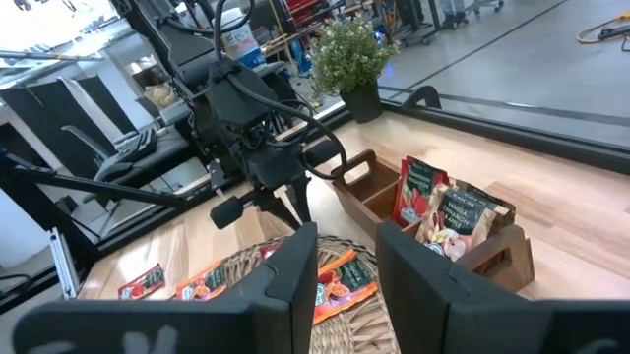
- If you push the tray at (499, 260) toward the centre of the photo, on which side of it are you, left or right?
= right
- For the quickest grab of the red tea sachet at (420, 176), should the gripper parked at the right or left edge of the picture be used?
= right
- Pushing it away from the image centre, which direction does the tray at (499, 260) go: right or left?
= right
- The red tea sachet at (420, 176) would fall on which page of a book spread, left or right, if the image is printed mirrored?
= left
